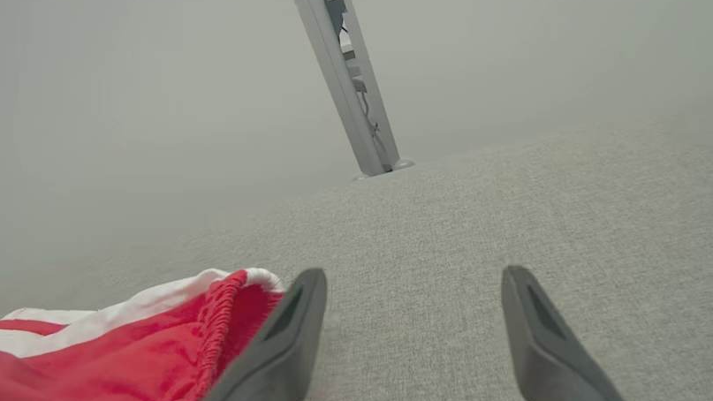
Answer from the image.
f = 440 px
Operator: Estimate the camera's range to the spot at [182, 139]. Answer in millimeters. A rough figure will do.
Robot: 712
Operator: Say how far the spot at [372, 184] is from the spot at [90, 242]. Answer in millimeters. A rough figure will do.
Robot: 636
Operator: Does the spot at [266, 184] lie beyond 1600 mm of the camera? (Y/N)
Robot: N.
